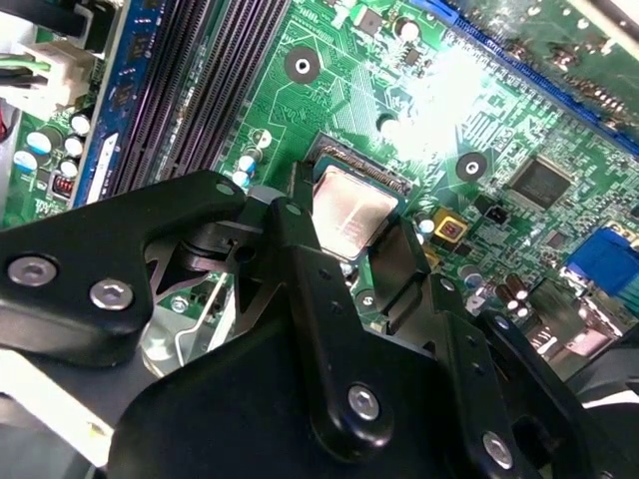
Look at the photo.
> What distance is there between point (302,243) and the cpu seen at (352,212), in inches?
2.2 in
> Give me the depth of the cpu seen at (352,212). In inches, please.
6.0 in
> Which is the far one, point (25,367) or point (436,364)?
point (436,364)
> Estimate the real-world distance between point (486,363) and point (355,187). In inches, please.
3.1 in
> If you measured from the camera, would point (402,332) or point (302,243) be closer?
point (302,243)
> What's the range from the camera to point (355,187), in inches?
5.8 in
> Could you estimate how far point (486,363) is from the camera, in inches?
3.6 in
> How far away does point (284,239) sit from the point where this was shot, in inches?
3.9 in
